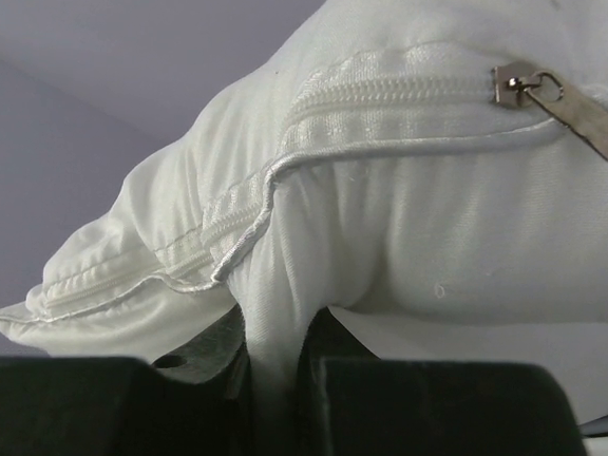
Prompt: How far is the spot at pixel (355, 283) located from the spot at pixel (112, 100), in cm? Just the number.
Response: 85.5

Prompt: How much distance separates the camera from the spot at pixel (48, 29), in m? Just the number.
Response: 0.653

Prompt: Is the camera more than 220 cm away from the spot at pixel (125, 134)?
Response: no

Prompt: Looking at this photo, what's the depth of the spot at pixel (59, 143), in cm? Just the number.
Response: 80.9

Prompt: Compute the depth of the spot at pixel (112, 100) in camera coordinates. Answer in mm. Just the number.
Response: 826

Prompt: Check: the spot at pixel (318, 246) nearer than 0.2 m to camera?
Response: yes

